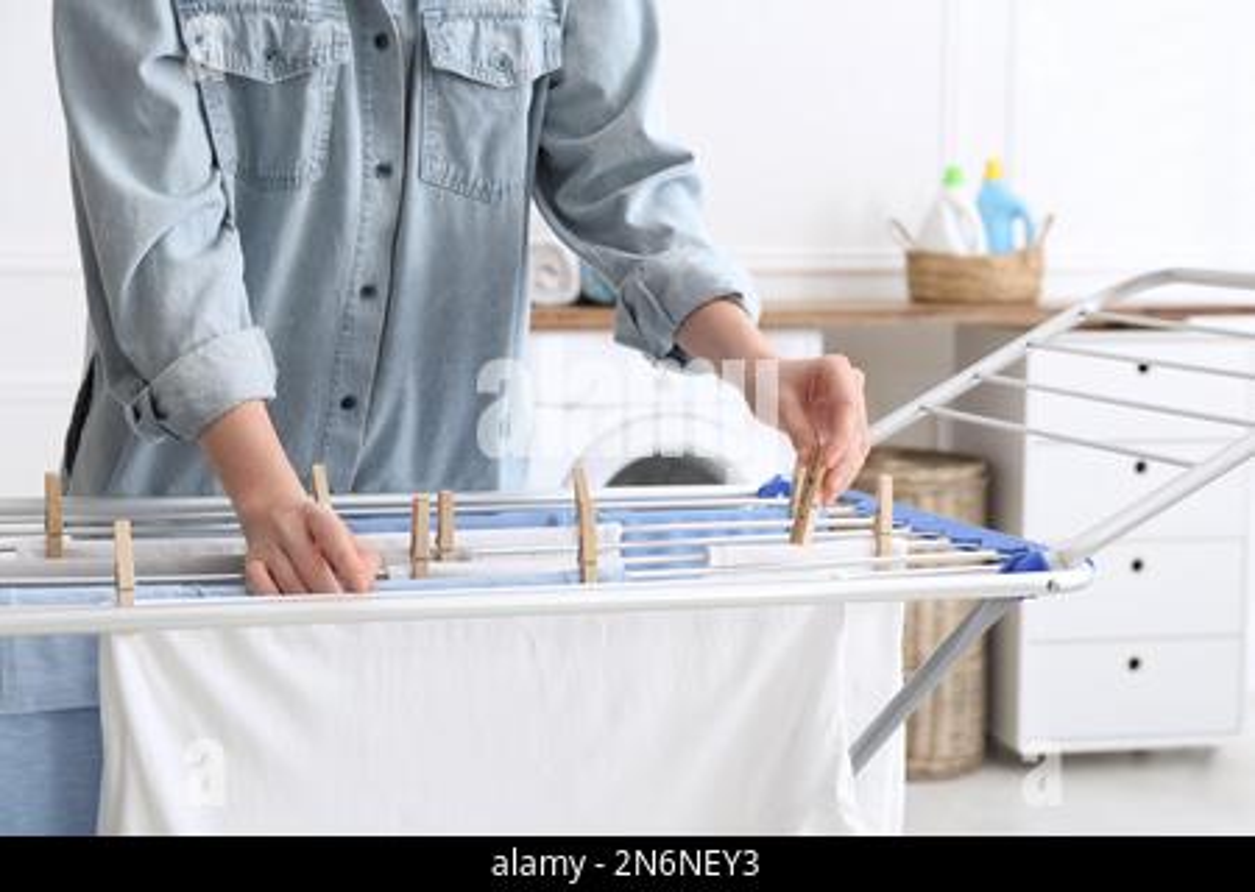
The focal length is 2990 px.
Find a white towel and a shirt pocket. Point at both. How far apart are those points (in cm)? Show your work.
White towel: at (508, 726), depth ≈ 206.6 cm
Shirt pocket: at (483, 96), depth ≈ 245.0 cm
Difference across the image ≈ 48.2 cm
Depth difference = 245.0 − 206.6 = 38.4 cm
Straight-line distance = √(difference across the image² + depth difference²) = √(48.2² + 38.4²) = 61.6 cm
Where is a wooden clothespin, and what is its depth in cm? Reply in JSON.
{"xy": [584, 525], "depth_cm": 207.5}
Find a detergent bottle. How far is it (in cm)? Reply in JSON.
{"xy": [1002, 213], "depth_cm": 459.9}
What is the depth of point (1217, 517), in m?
4.46
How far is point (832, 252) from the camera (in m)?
4.74
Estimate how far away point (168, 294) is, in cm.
217.3
